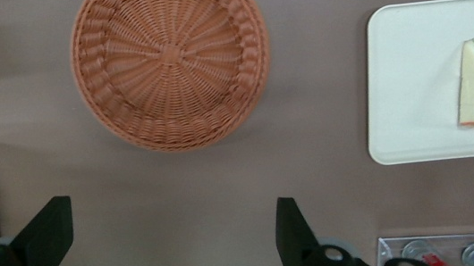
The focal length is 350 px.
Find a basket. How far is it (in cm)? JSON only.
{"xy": [119, 16], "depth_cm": 53.9}
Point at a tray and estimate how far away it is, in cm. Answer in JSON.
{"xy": [415, 87], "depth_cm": 56.4}
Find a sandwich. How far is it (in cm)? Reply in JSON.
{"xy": [472, 82], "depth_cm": 56.0}
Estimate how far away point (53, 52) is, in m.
0.57
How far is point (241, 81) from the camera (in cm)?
54.2
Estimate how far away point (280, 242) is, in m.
0.14
